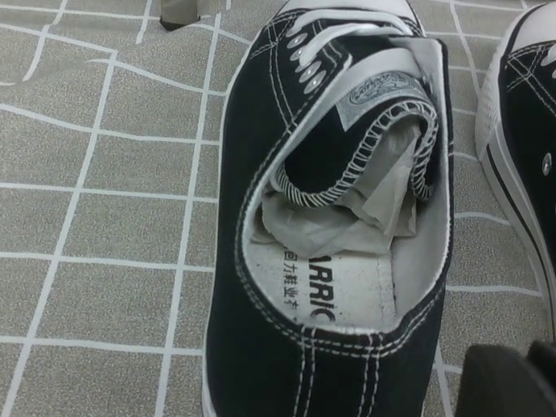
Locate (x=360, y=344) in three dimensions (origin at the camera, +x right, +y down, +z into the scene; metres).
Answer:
(0.019, 0.031, 0.167)

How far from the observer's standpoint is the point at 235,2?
1.401 ft

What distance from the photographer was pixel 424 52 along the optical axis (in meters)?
0.245

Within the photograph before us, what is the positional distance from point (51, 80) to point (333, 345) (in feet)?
0.793

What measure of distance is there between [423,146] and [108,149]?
0.154m

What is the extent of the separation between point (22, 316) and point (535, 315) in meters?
0.187

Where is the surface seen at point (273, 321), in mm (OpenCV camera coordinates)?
(-1, 27, 170)

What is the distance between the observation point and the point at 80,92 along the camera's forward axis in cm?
34.8

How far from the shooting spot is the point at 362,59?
240 millimetres

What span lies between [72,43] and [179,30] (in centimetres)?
5.7

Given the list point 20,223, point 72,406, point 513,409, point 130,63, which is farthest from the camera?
point 130,63

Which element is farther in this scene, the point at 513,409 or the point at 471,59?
the point at 471,59

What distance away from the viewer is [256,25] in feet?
1.325

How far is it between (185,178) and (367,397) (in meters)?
0.161

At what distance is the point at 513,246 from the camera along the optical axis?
30.2cm

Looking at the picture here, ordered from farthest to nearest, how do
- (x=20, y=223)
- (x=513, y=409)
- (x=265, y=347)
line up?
(x=20, y=223) → (x=265, y=347) → (x=513, y=409)

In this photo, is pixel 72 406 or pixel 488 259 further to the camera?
pixel 488 259

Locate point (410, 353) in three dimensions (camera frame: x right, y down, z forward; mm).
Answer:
(32, 35, 179)

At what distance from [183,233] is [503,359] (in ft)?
0.637

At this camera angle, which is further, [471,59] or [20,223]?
[471,59]

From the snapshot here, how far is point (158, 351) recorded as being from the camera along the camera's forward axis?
0.247m

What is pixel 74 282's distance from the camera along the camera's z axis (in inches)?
10.43

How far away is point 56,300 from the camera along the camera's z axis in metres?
0.258
